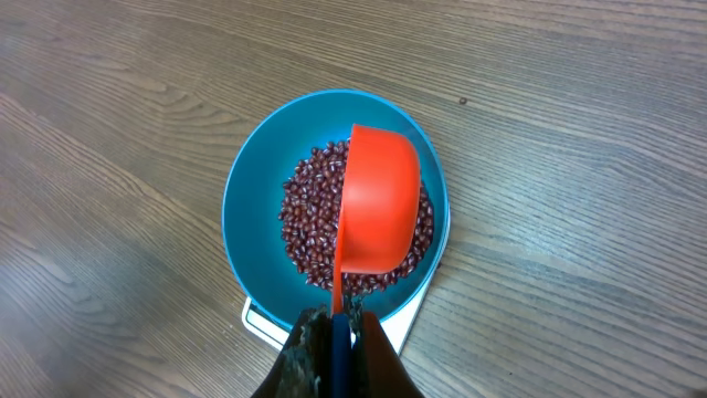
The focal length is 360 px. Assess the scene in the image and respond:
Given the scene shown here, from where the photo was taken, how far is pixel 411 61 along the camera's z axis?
0.34 meters

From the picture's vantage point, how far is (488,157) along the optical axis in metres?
0.31

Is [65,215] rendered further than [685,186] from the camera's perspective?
Yes

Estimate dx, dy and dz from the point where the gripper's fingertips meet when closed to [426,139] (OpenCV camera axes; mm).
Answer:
(47, -70, 125)

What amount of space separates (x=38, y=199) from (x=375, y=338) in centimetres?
63.9

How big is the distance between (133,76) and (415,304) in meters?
0.47

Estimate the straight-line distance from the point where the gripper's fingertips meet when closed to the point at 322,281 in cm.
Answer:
19.9

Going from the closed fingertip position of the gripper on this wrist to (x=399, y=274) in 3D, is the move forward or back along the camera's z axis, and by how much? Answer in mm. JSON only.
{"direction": "forward", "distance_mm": 175}

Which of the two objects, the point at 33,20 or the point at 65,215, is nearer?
the point at 65,215

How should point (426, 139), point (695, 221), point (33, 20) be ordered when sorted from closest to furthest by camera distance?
1. point (426, 139)
2. point (695, 221)
3. point (33, 20)

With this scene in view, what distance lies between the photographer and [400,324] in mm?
293

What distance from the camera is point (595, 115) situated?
28.3 centimetres

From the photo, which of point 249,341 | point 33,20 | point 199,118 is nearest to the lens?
point 249,341

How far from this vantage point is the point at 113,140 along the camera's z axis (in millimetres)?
477

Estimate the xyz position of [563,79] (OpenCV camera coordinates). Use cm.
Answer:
(17.7, -9.8, 29.5)

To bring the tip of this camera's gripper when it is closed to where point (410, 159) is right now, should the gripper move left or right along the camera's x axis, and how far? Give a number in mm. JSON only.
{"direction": "right", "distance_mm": 23}

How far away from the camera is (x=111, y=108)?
0.49 meters

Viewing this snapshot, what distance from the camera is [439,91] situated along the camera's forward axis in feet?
1.08

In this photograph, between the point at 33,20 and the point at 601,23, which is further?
the point at 33,20

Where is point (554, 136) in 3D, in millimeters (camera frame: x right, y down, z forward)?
(167, -50, 292)

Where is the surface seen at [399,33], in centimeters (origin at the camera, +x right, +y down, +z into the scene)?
(4.8, -16.2, 35.3)

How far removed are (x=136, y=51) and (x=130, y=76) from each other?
0.120ft

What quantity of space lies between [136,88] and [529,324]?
53.0cm

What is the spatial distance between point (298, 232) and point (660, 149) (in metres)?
0.28

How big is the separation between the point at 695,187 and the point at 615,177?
4.8 centimetres

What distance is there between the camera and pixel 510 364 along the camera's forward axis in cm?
28.1

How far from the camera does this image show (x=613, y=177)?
273 millimetres
